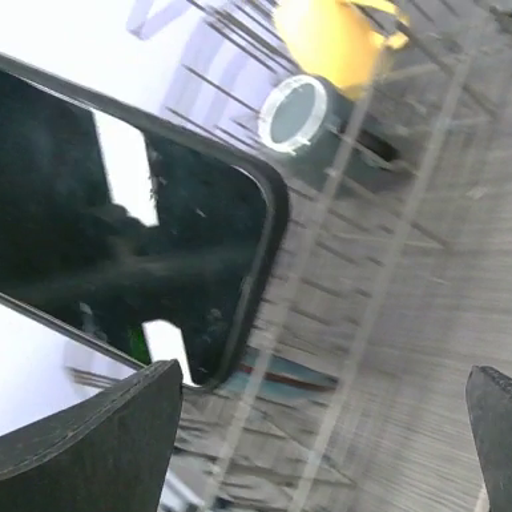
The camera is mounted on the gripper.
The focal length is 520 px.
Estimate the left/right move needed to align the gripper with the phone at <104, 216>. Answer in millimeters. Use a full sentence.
The arm's lateral step to align the jaws with the phone at <104, 216> is 64 millimetres left.
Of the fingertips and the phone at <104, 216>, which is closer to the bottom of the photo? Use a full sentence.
The fingertips are nearer the bottom of the photo than the phone at <104, 216>.
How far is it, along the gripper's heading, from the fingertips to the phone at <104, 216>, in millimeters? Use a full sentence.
The approach-axis offset between the TCP and the phone at <104, 216> is 38 millimetres.
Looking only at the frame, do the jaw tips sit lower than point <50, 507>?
No.
